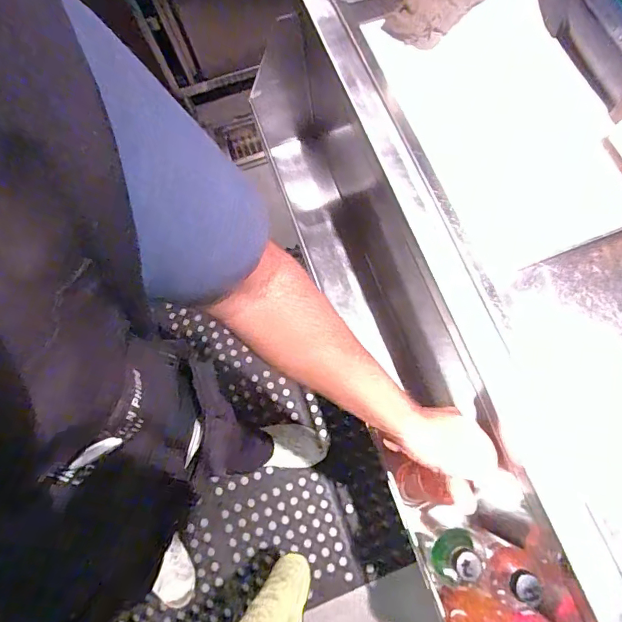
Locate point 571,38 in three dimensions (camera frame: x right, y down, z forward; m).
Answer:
(0.344, -0.359, 0.576)

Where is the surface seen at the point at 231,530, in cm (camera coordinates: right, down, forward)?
(-19.2, 54.4, 123.3)

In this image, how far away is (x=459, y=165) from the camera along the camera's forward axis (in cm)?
78.9

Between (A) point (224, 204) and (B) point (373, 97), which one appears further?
(B) point (373, 97)

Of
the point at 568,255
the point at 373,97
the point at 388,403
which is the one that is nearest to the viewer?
the point at 388,403

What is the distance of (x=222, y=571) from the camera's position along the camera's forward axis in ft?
3.971

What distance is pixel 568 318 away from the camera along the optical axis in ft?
1.756

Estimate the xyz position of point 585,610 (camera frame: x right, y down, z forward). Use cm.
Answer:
(29.2, 31.5, 49.6)

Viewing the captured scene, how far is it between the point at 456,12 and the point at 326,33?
0.183 metres

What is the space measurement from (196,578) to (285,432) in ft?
1.304

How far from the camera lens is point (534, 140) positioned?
69.0 cm

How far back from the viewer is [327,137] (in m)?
0.976

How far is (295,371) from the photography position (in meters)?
0.446

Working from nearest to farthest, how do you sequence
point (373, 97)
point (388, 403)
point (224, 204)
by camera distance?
point (224, 204) → point (388, 403) → point (373, 97)

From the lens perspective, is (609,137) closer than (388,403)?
No

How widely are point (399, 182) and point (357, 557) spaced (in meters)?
0.972

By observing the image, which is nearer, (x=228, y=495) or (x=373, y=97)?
(x=373, y=97)

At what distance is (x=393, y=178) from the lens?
58.6 centimetres

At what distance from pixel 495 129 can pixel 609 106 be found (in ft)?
0.647

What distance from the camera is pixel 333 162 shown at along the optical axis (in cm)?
103.2

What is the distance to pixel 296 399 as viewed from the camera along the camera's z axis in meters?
1.306

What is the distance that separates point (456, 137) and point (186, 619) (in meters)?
1.215

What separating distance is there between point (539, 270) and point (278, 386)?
0.886m
